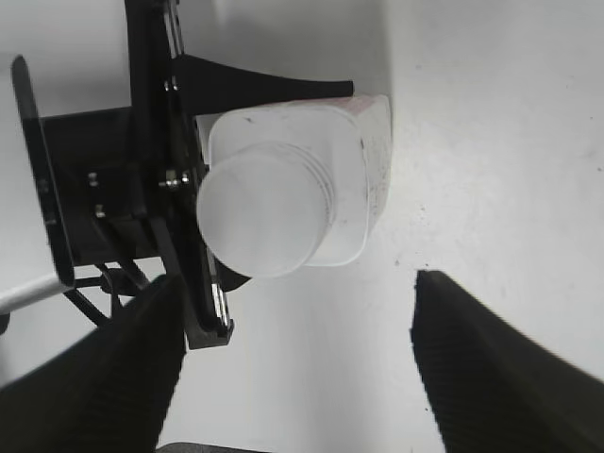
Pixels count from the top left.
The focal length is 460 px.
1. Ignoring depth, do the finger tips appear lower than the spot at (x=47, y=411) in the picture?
No.
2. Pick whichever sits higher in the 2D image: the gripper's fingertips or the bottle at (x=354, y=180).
The bottle at (x=354, y=180) is higher in the 2D image.
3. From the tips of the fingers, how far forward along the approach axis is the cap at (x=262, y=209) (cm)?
Roughly 3.1 cm ahead of the tips.
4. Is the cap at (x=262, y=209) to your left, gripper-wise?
Yes.
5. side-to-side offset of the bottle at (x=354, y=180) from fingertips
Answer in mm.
20 mm right, approximately.
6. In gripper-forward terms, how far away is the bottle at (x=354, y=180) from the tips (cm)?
Looks like 5.1 cm.
